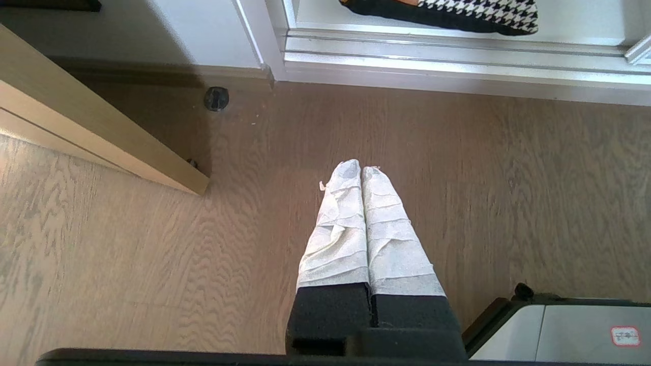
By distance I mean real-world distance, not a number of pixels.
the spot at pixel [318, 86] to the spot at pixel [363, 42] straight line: 145 mm
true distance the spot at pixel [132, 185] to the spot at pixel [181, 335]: 358 mm
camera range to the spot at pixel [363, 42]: 763 mm
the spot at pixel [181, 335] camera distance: 686 mm
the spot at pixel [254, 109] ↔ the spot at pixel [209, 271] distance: 392 mm
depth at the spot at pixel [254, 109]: 809 mm
